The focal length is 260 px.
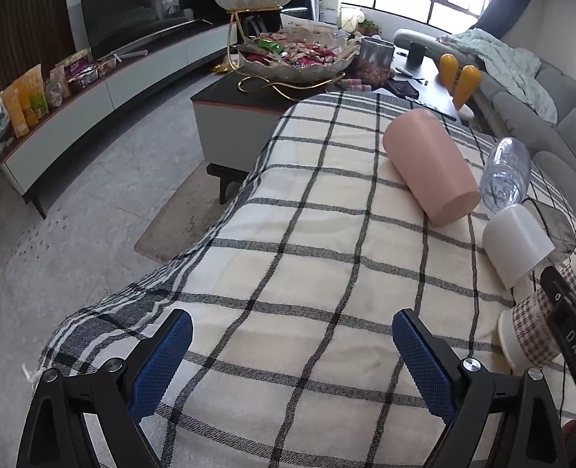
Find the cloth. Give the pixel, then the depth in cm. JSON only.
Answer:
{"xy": [295, 249], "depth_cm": 20.5}

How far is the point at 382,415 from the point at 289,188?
0.208 metres

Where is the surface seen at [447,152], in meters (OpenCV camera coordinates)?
(0.150, -0.078, 0.202)

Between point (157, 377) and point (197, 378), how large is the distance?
7.7 centimetres

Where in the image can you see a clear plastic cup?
(505, 173)

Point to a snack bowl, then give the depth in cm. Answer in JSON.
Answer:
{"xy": [295, 56], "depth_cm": 51.1}

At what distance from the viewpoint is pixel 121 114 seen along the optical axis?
1.118 m

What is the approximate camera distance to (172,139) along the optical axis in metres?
1.142

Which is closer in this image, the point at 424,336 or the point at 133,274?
the point at 424,336

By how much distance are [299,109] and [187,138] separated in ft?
3.237

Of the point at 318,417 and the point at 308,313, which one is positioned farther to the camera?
the point at 308,313

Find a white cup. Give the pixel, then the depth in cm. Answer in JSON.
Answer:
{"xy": [514, 245], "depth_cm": 16.2}

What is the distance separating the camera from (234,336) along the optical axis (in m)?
0.163

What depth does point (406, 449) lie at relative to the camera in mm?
115

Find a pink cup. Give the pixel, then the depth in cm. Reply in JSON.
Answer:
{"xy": [430, 165], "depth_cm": 20.4}

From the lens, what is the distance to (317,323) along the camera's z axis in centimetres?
17.1

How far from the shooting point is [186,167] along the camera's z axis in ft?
3.308

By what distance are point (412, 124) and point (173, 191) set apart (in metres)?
0.908

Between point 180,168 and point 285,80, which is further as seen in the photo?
point 180,168

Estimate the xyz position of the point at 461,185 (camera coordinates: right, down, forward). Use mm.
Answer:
(150, -43, 185)

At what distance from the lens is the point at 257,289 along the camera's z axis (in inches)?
7.26

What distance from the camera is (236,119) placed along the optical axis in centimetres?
56.0
